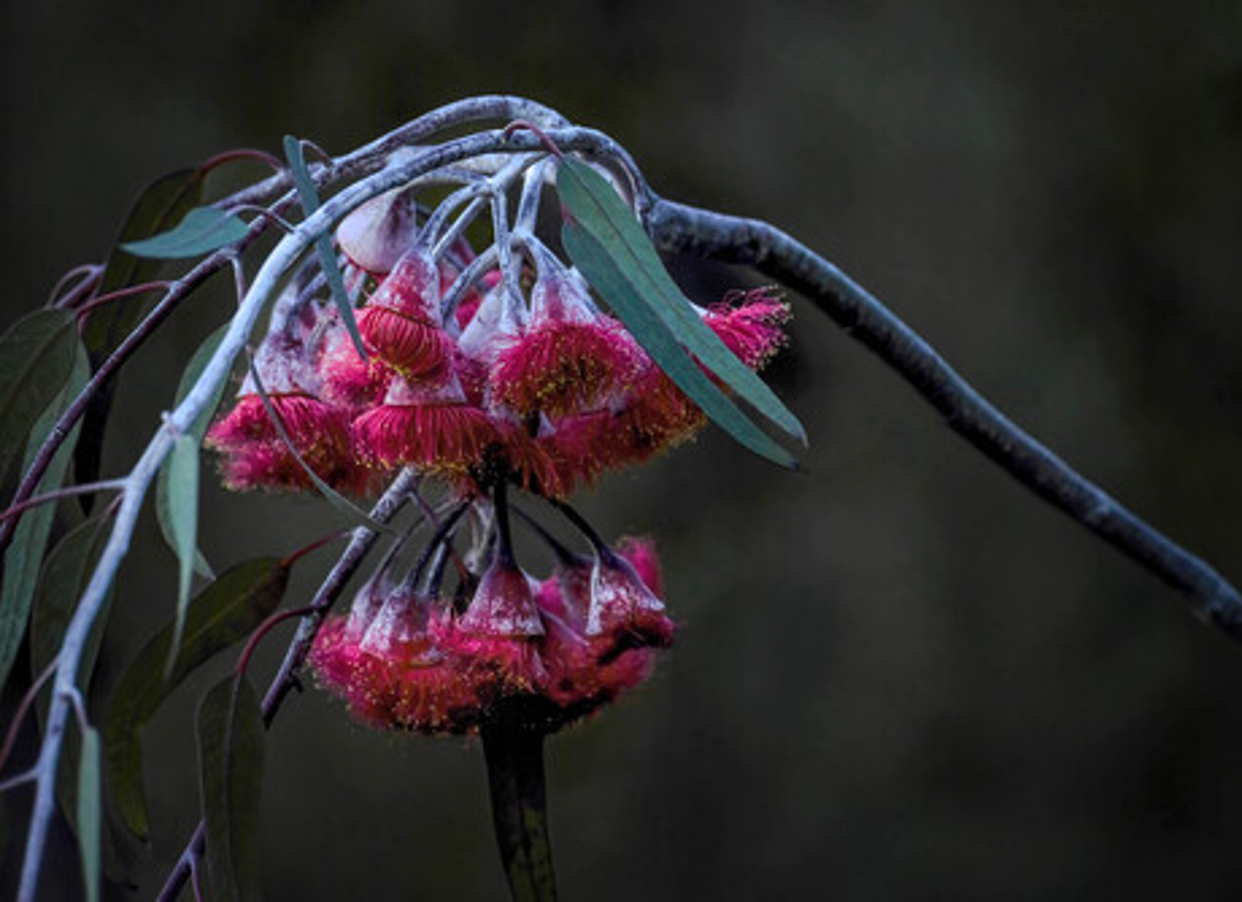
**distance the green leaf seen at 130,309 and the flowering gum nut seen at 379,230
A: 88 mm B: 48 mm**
A

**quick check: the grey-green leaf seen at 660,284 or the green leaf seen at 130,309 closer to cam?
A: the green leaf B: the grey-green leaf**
B

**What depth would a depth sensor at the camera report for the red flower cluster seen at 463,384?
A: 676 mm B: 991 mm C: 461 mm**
C

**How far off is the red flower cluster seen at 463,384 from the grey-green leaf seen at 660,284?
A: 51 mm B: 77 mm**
A

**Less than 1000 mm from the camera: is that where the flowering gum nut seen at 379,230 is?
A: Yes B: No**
A

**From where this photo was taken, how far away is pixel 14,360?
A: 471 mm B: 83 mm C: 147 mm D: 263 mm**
A

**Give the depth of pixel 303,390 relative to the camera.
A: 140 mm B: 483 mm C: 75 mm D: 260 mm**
B

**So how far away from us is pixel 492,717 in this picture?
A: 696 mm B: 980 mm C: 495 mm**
C

